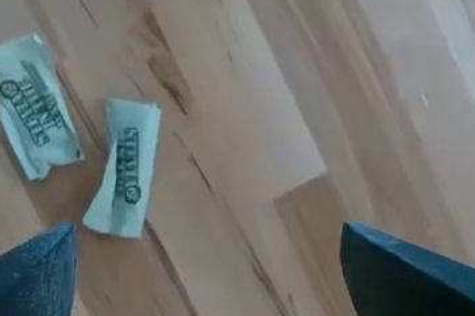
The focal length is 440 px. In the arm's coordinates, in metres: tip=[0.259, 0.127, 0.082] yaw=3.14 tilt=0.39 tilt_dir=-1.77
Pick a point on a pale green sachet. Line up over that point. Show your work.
Pale green sachet: at (15, 68)
Going straight down, the gripper lands at: (180, 208)
Gap right in the image ~ -0.074 m
Gap up in the image ~ 0.064 m
Image right, in the arm's axes = (cos(yaw), sin(yaw)) = (cos(3.14), sin(3.14)) = (-1.000, 0.002)
Image up, in the arm's axes = (-sin(yaw), cos(yaw)) = (-0.002, -1.000)
Move = gap right * image right + gap up * image up = -0.074 * (-1.000, 0.002) + 0.064 * (-0.002, -1.000) = (0.074, -0.064) m
New position = tip + move = (0.259, 0.127) + (0.074, -0.064) = (0.333, 0.063) m
Length of the move = sqrt(0.074**2 + (-0.064)**2) = 0.098 m
Lined up already (within 0.02 m)? 0.098 >= 0.02, so no
